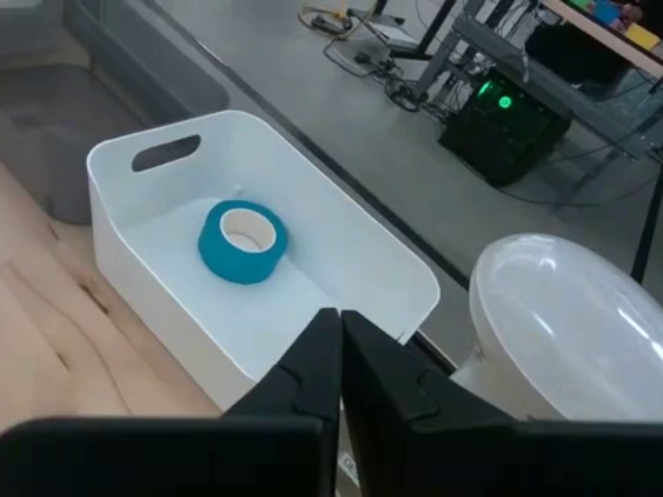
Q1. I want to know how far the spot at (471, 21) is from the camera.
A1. The depth is 254.8 centimetres.

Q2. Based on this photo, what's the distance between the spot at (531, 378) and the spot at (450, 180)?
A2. Around 242.7 centimetres, point to point.

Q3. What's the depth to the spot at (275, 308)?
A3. Maybe 32.4 centimetres.

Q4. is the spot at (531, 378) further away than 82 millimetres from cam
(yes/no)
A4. Yes.

